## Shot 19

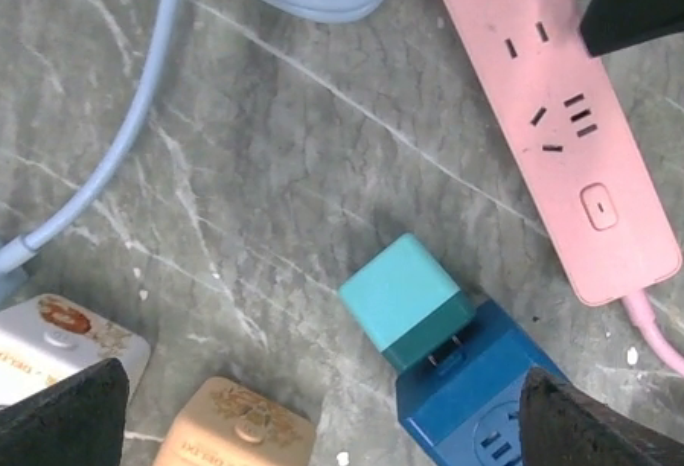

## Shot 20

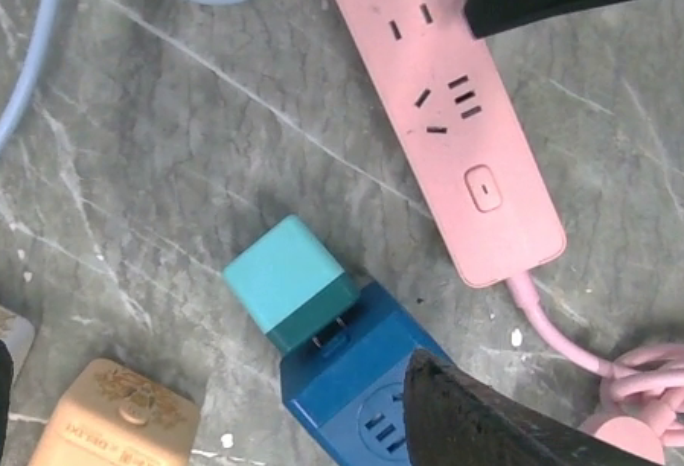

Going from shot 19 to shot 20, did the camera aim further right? yes
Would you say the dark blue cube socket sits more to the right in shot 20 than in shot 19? no
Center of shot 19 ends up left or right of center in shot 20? left
